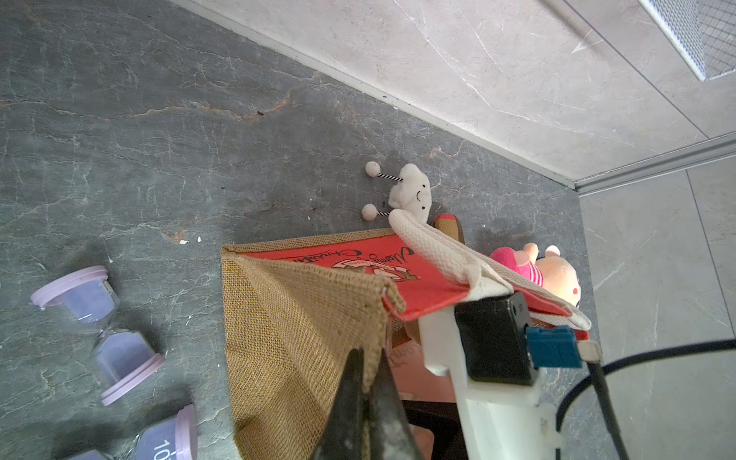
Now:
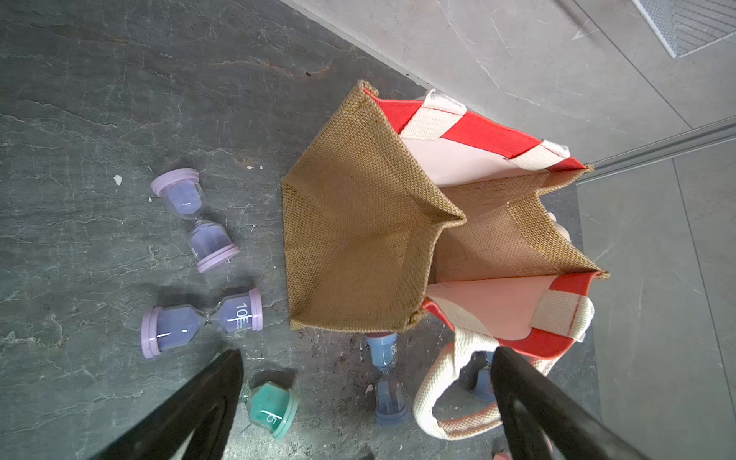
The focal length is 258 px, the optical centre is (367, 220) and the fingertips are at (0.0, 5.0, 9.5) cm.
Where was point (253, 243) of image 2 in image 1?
[189, 339]
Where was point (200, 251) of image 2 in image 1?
[105, 377]
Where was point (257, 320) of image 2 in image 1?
[182, 457]
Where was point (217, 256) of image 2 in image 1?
[129, 382]
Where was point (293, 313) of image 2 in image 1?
[239, 426]
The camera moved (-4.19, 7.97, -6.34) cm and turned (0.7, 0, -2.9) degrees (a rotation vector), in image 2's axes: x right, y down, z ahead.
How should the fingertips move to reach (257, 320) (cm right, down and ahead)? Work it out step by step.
Same point in image 1: (182, 457)
Lens distortion: small
With the camera's turn undone = (182, 457) rotated by (-0.7, 0, 2.9) degrees = (168, 453)
Disparity in y = 453 - 320 = 133 px
Pixels from centre = 453 - 220 = 233 px
Depth = (focal length · move down - pixels from centre · move ahead) / disparity = (258 · 7.97 - 233 · (-6.34)) / 133 = (2056.26 - (-1477.22)) / 133 = 3533.48 / 133 = 26.6 cm
Right of the camera ≈ -11.4 cm
Down from the camera ≈ 9.7 cm
From the fingertips = (right, down, depth) - fingertips = (-11.4, 9.7, 26.6) - (0.0, 5.0, 9.5) = (-11.4, 4.7, 17.1) cm
Between the fingers? no
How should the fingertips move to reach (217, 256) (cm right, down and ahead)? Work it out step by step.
Same point in image 1: (129, 382)
Lens distortion: small
With the camera's turn undone = (129, 382) rotated by (-0.7, 0, 2.9) degrees = (119, 374)
Disparity in y = 374 - 256 = 118 px
Pixels from centre = 374 - 220 = 154 px
Depth = (focal length · move down - pixels from centre · move ahead) / disparity = (258 · 7.97 - 154 · (-6.34)) / 118 = (2056.26 - (-976.36)) / 118 = 3032.62 / 118 = 25.7 cm
Right of the camera ≈ -14.9 cm
Down from the camera ≈ 3.4 cm
From the fingertips = (right, down, depth) - fingertips = (-14.9, 3.4, 25.7) - (0.0, 5.0, 9.5) = (-14.9, -1.6, 16.2) cm
Between the fingers? no
